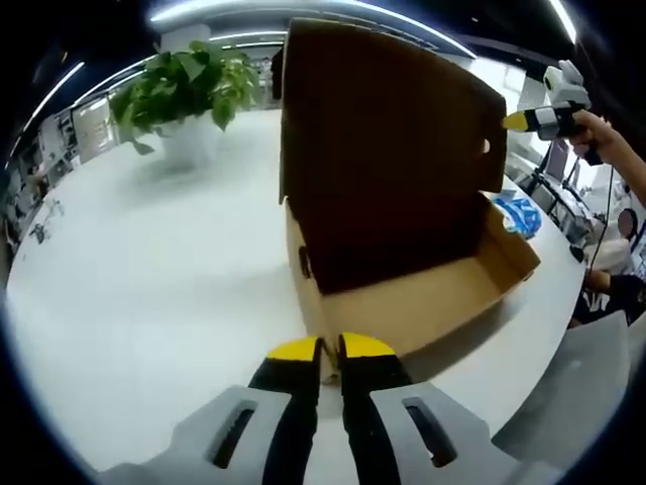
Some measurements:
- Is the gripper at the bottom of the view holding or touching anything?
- Its yellow-tipped fingers are closed together at the near edge of the cardboard box and seem to be touching or gripping it.
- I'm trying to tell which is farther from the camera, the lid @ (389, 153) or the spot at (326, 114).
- The lid @ (389, 153).
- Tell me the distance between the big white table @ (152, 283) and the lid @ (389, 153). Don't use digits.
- Thirty-one centimetres.
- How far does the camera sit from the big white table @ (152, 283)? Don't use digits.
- Twenty centimetres.
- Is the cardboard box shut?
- No, the box is standing open.
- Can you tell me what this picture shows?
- A gripper with yellow fingertips reaches towards an open cardboard box on a white table, with a leafy green plant in a white pot behind it and a person's hand holding another yellow-tipped gripper on the right.
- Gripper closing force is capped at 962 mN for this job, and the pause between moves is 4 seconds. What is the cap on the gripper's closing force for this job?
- The closing force is capped at 962 mN.
